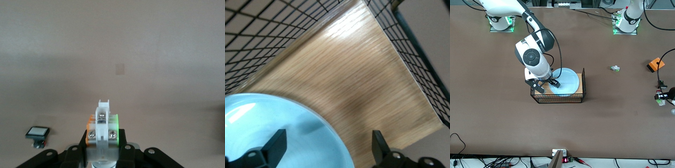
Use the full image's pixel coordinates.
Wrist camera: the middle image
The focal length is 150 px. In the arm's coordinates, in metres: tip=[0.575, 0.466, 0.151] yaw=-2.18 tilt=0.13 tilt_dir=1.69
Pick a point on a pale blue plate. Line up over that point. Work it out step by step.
Pale blue plate: at (253, 122)
Spot straight below the gripper: (330, 134)
Offset right in the picture ≈ -0.078 m
Offset up in the picture ≈ 0.019 m
Picture right, in the arm's axes = (cos(yaw), sin(yaw)) = (cos(-2.18), sin(-2.18)) = (-0.572, -0.820)
Picture up, in the arm's axes = (-sin(yaw), cos(yaw)) = (0.820, -0.572)
Move = offset right × picture right + offset up × picture up = -0.078 × (-0.572, -0.820) + 0.019 × (0.820, -0.572) = (0.060, 0.053) m
New position = tip + move = (0.575, 0.466) + (0.060, 0.053) = (0.635, 0.519) m
Length of the move = √(0.060² + 0.053²) = 0.080 m
Lined up to begin with (within 0.02 m)? 0.080 ≥ 0.02, so no
